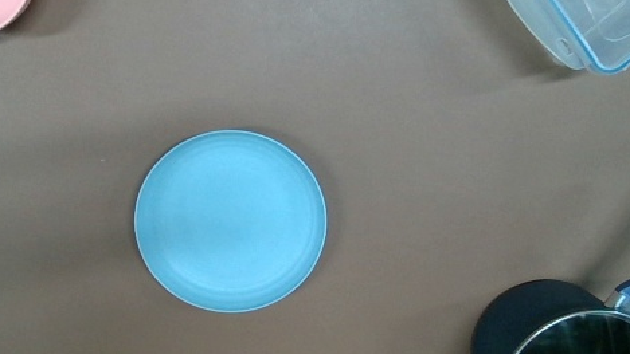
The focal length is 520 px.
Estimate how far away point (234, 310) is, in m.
0.576
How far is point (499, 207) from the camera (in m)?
0.566
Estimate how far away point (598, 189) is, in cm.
56.3
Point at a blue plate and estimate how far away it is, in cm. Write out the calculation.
Position in the image: (231, 205)
Opposite edges: (135, 221), (325, 221)
Size in the image = 325 − 135 = 190 px
Actual size ≈ 20.3 cm
Depth = focal length × actual size ÷ size in the image = 520 × 20.3 ÷ 190 = 55.6 cm
